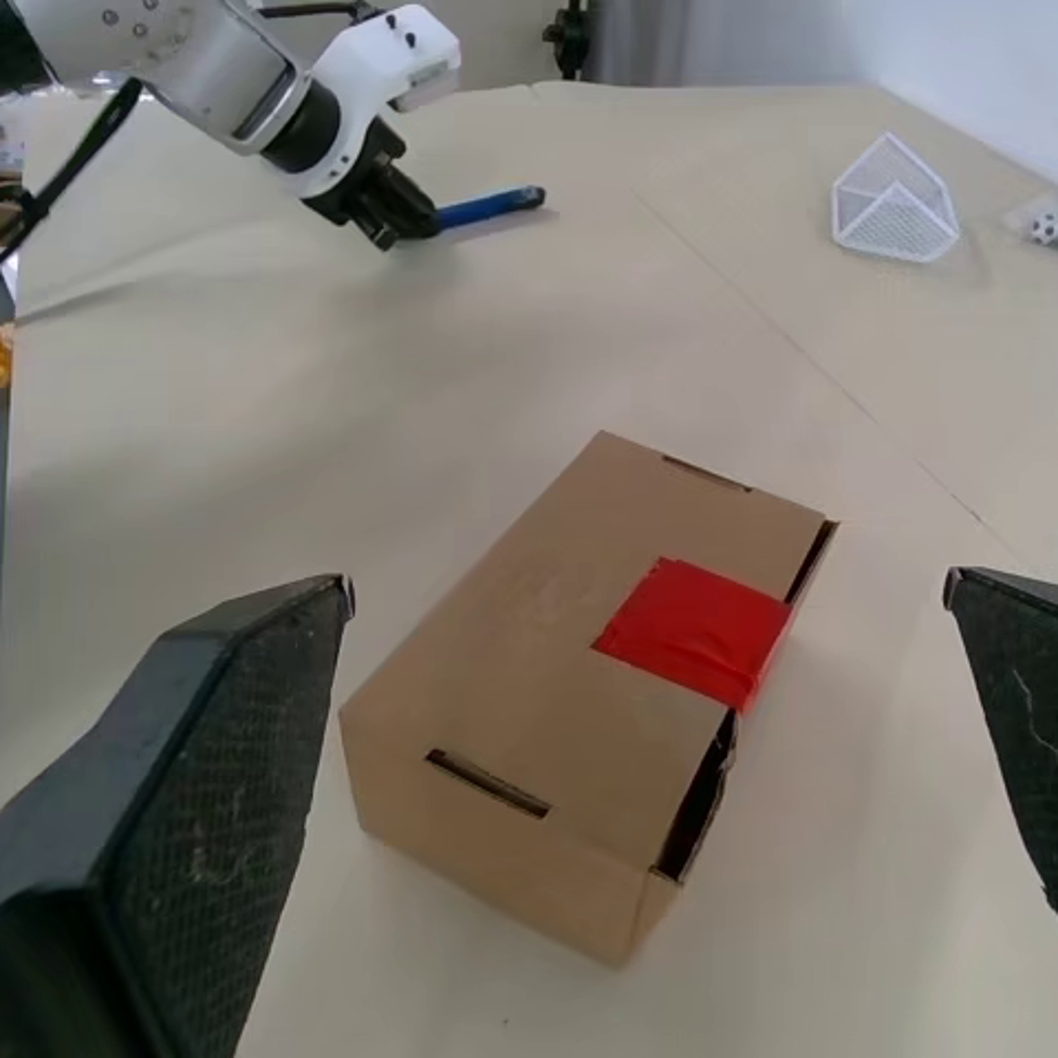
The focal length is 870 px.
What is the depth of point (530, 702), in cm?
22.4
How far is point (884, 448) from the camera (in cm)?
42.6
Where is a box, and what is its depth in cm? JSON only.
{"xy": [538, 743], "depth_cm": 21.4}
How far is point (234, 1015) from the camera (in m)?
0.070
